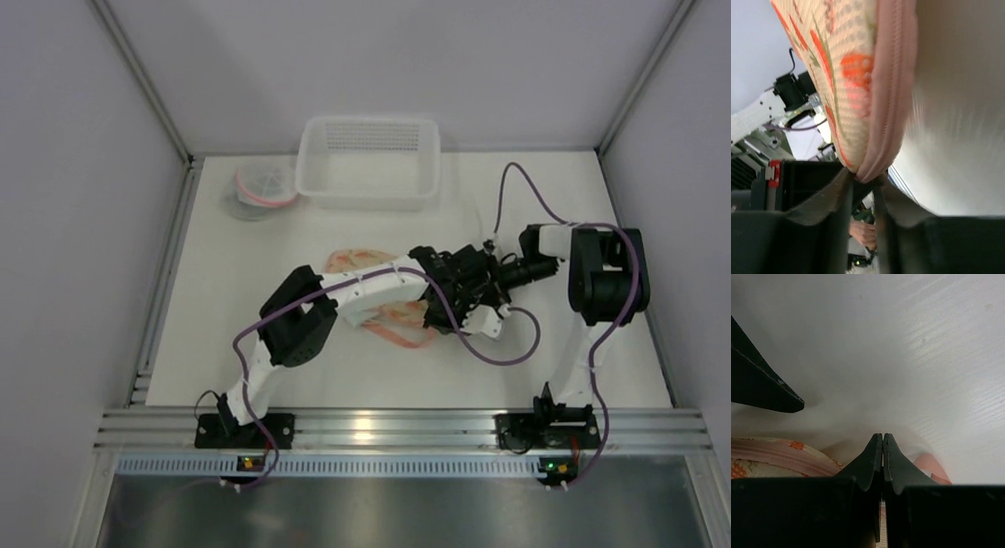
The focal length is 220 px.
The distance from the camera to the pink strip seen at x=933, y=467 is 7 in.
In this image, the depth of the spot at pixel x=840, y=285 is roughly 5 in.
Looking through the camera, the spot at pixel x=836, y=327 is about 6 in away.
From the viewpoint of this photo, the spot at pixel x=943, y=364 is 6 in away.
